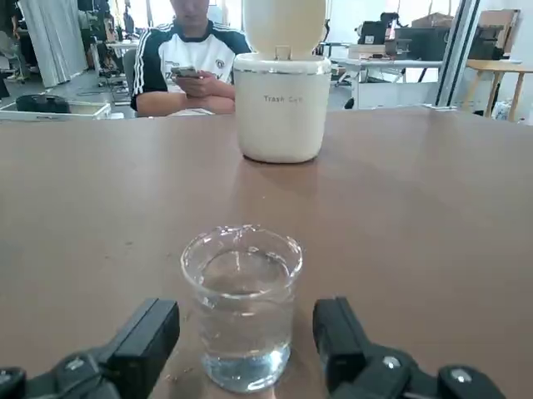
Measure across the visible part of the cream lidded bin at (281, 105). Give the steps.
Actual size ≈ 12.4 cm
Opposite edges: (234, 81), (330, 81)
Apparent size = 330 - 234 = 96 px
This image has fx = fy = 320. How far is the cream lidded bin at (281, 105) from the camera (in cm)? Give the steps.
Distance from the camera = focal length · actual size / apparent size = 320 · 12.4 / 96 = 41.3 cm
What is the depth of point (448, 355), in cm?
19.0
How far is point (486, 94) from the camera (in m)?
2.796
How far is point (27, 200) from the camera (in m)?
0.351
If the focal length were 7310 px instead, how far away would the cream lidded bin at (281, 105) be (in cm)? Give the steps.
Distance from the camera = focal length · actual size / apparent size = 7310 · 12.4 / 96 = 944.2 cm
